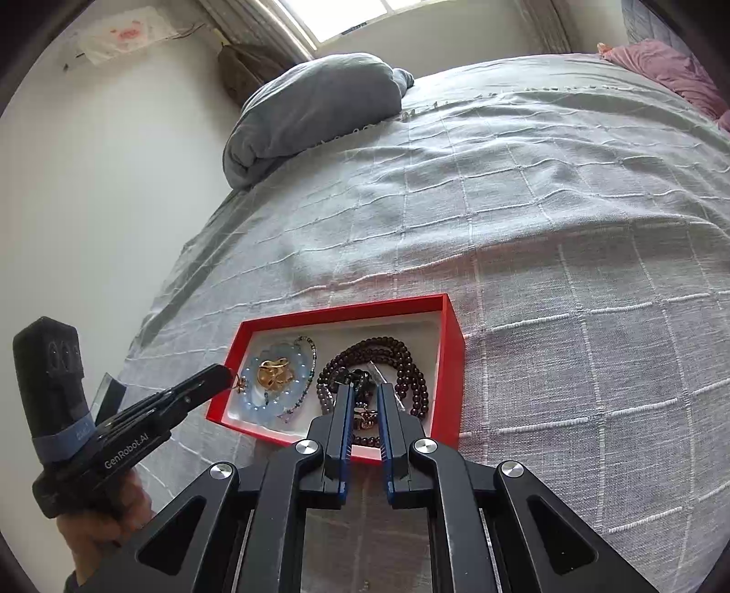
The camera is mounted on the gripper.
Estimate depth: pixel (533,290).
I'd estimate 17.7 cm.
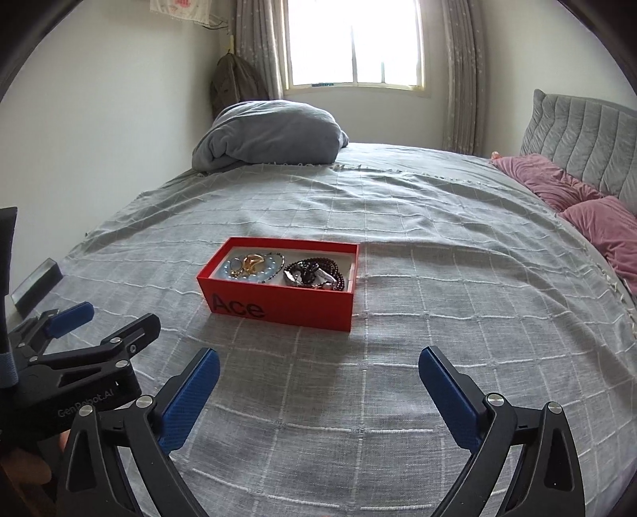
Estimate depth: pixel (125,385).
I'd estimate 8.4 cm.
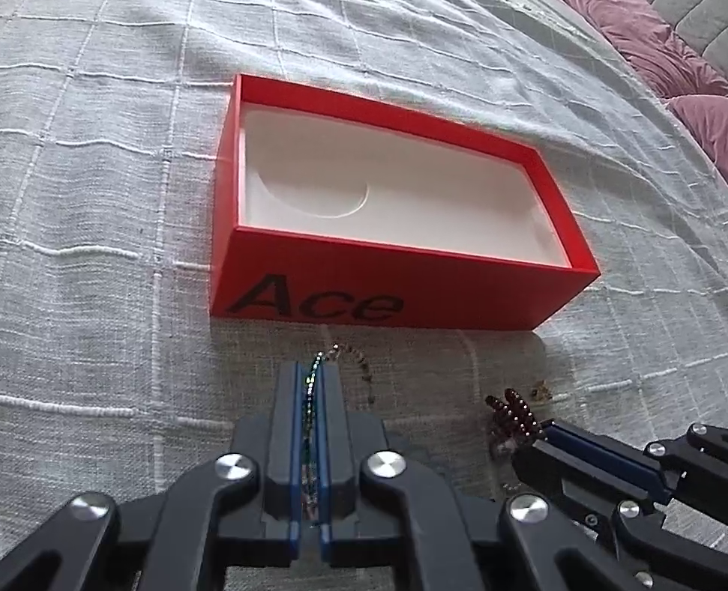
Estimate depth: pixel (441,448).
I'd estimate 19.0 cm.
